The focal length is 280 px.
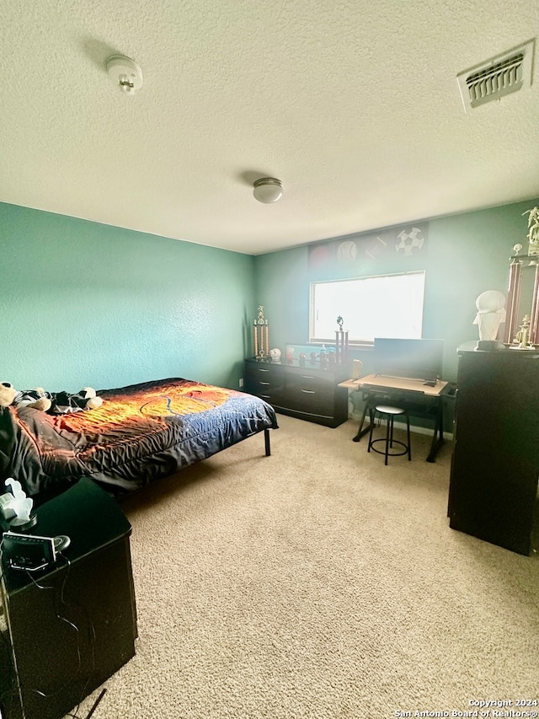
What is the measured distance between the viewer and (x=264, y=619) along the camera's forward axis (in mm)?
1299

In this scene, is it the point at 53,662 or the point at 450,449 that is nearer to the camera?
the point at 53,662

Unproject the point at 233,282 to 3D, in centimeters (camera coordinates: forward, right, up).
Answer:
(432, -55, 117)

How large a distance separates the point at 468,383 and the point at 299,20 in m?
1.88

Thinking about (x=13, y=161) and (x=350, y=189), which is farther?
(x=350, y=189)

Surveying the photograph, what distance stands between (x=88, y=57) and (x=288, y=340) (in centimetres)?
364

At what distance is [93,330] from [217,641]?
9.42 feet

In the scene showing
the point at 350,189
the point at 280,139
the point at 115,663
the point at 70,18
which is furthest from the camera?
the point at 350,189

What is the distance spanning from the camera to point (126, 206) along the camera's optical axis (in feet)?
8.27

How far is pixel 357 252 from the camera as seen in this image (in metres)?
3.58

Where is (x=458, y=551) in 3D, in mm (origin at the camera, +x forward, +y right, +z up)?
(1659, 1109, -1127)

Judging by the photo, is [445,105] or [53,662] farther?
[445,105]

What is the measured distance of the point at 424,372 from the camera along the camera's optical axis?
3.00 m

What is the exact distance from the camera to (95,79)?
3.81 feet

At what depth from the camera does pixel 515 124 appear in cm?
146

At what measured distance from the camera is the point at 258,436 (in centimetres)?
333

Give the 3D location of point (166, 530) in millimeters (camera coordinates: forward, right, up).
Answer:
(1856, -677, -1122)

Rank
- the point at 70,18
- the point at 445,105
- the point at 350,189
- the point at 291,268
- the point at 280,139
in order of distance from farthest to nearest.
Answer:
the point at 291,268
the point at 350,189
the point at 280,139
the point at 445,105
the point at 70,18

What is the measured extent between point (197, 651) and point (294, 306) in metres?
3.78

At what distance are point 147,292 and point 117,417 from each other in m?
1.74

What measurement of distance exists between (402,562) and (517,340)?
1528 mm

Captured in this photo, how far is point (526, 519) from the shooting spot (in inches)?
63.4

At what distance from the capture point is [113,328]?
3146 millimetres
